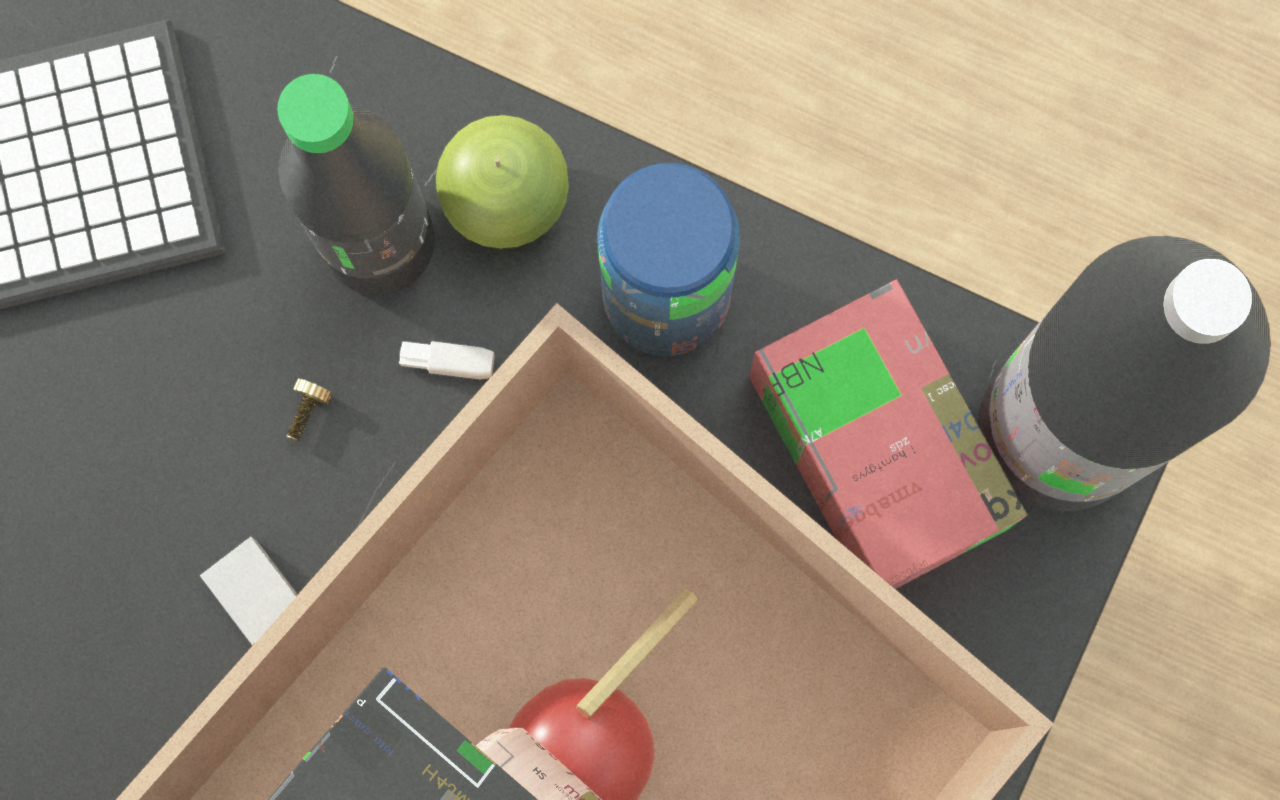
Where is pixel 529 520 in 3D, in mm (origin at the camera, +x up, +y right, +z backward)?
(-62, -57, -1141)

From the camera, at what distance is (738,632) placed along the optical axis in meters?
1.130

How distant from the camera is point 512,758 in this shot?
38.83 inches

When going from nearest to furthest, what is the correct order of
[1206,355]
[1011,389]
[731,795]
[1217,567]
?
[1206,355], [1011,389], [731,795], [1217,567]

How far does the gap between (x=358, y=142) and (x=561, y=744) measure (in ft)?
0.977

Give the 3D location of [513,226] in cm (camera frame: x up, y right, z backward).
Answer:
(8.8, -6.4, -112.0)

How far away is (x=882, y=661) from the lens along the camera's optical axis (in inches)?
44.38

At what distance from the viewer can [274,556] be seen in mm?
1141

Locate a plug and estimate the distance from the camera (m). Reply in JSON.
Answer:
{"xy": [449, 359], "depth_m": 1.144}

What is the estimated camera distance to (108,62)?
1.169 meters

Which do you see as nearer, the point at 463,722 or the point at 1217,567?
the point at 463,722

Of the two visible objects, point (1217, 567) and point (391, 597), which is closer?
point (391, 597)

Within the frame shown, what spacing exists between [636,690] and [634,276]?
0.232m

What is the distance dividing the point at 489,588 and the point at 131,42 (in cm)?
34.6

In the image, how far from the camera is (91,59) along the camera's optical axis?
117.0 cm

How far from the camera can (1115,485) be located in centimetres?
104.7

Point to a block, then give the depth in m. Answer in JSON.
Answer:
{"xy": [250, 588], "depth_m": 1.121}

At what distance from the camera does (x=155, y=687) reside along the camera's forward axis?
3.706 ft

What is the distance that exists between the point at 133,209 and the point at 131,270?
32 mm
